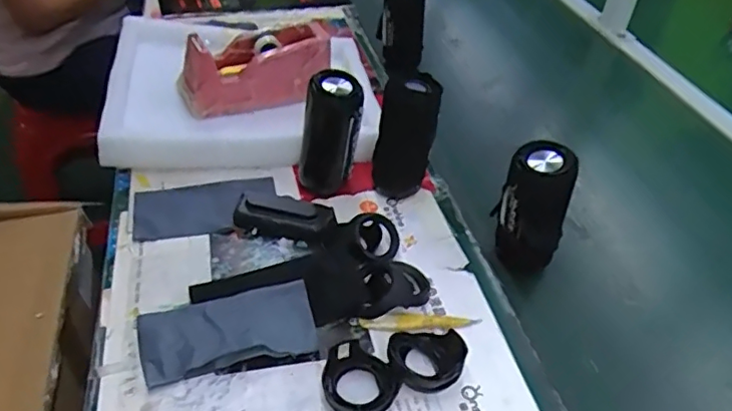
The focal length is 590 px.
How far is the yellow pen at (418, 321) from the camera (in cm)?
58.0
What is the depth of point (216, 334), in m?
0.541
